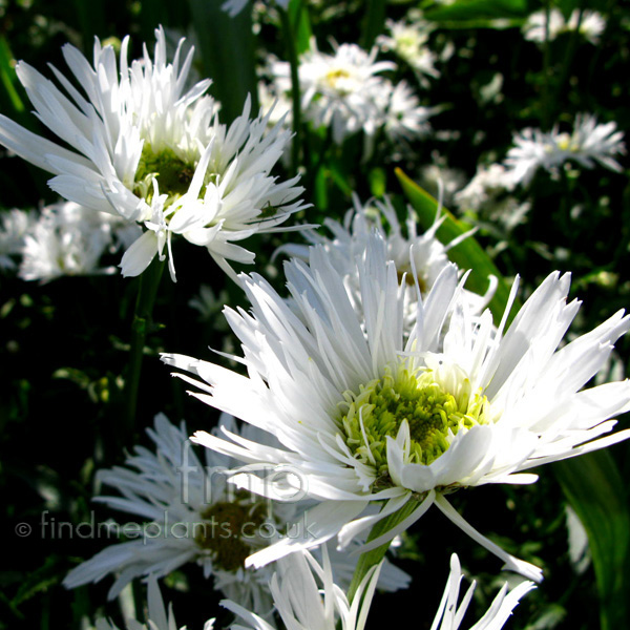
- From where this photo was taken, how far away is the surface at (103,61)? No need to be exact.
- Roughly 21cm
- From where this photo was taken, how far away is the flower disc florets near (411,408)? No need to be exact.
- Roughly 21cm
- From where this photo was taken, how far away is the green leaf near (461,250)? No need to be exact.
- Roughly 26cm
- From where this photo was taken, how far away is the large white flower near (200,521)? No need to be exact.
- Roughly 26cm
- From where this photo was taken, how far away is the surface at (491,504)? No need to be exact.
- Roughly 32cm
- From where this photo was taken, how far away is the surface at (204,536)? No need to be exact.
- Roughly 25cm
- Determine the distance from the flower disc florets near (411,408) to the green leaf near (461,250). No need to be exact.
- Roughly 6cm
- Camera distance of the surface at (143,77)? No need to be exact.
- Roughly 22cm
